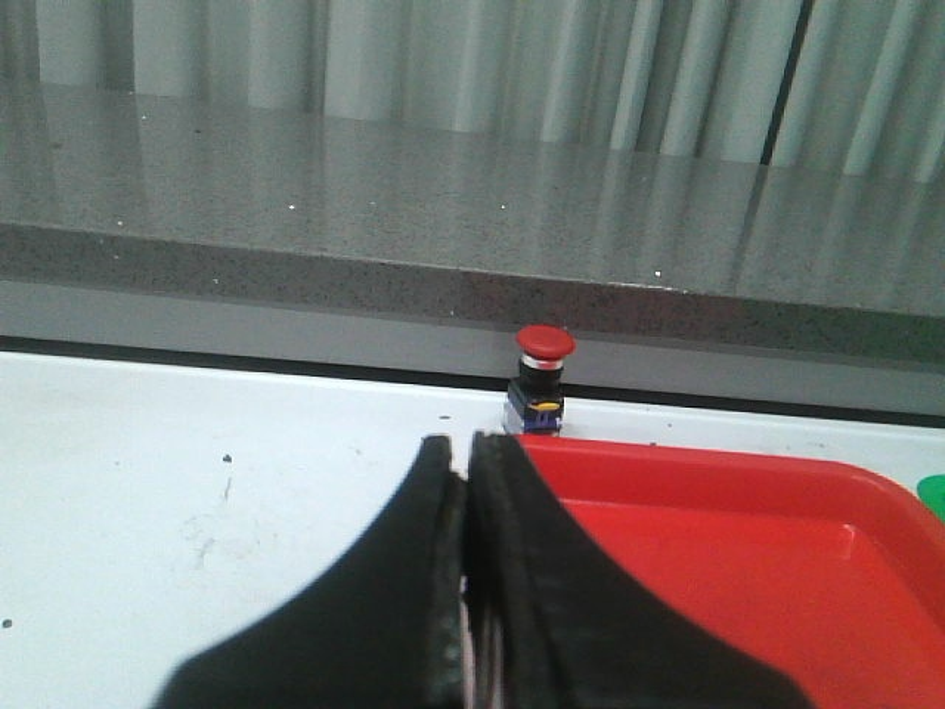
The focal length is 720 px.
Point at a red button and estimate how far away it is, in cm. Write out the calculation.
Position in the image: (542, 340)
Endpoints: (519, 342), (575, 342)
Size in the image = 575 - 519 = 56 px
Physical size ≈ 3.6 cm
Distance = focal length * physical size / size in the image = 720 * 3.6 / 56 = 46.3 cm
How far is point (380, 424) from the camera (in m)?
0.492
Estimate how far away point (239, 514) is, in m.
0.392
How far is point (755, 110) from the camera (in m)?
1.131
